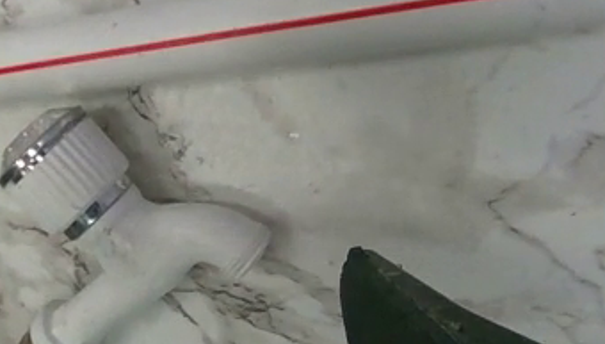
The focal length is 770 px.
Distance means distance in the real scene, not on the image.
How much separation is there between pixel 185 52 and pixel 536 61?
9.7cm

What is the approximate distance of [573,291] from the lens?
0.785 feet

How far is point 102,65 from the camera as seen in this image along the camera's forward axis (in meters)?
0.23

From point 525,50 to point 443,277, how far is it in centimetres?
7.2

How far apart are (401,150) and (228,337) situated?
9.3 cm

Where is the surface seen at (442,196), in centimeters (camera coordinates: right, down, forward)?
(4.0, 0.7, 24.2)

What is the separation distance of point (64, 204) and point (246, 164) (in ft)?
0.20

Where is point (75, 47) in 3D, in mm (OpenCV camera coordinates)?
(-71, -39, 234)

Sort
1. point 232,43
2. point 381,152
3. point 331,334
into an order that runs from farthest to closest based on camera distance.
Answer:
1. point 331,334
2. point 381,152
3. point 232,43

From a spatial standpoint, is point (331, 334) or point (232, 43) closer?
point (232, 43)

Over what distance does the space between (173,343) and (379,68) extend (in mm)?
127

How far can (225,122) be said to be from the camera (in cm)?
25.4

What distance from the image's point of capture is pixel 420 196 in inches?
9.59

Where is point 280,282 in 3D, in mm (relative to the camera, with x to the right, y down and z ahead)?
(-8, 37, 265)

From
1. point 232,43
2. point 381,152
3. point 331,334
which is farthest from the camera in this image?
point 331,334

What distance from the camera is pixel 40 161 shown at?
235 mm

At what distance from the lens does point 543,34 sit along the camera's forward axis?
0.725 feet

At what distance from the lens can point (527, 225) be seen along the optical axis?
23.7cm

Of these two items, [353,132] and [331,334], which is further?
[331,334]

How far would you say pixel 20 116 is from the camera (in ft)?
0.90

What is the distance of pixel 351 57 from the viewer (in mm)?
228
